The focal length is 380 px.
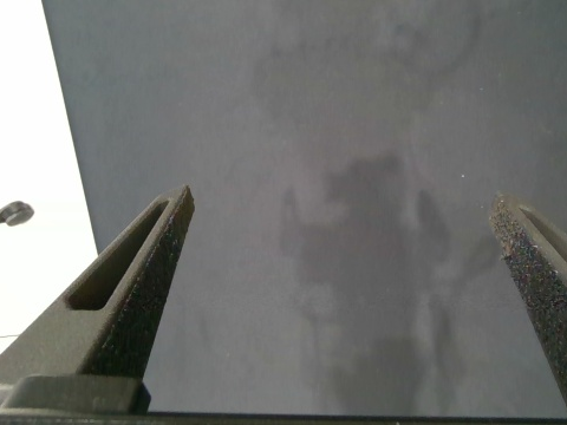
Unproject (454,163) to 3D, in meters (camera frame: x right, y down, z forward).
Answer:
(0.131, -0.038, 0.285)

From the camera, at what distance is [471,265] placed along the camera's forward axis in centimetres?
29.3

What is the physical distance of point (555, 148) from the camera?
0.877ft

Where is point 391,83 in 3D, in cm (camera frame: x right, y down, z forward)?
(8.3, -9.9, 28.6)

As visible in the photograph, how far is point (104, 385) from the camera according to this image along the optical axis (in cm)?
6.3

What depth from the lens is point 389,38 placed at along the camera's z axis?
11.10 inches

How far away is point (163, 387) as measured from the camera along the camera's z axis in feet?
1.22

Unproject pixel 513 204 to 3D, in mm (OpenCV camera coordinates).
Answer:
(70, -2, 111)

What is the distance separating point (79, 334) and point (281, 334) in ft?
0.92

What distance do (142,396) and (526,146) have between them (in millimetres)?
301

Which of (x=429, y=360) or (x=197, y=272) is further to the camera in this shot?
(x=197, y=272)

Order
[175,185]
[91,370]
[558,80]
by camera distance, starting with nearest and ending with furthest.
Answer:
[91,370] < [558,80] < [175,185]

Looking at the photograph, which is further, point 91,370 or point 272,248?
point 272,248

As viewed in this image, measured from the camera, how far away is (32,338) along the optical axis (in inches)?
2.86

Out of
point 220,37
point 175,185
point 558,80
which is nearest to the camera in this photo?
point 558,80

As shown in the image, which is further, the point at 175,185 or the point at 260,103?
the point at 175,185

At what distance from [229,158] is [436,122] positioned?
16.7 cm

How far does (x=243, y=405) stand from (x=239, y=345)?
5.9 centimetres

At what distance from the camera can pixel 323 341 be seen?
330 mm

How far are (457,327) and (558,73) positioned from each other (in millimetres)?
206

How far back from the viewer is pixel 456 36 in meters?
0.27

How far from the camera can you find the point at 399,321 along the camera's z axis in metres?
0.31

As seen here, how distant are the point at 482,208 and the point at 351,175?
0.10 metres
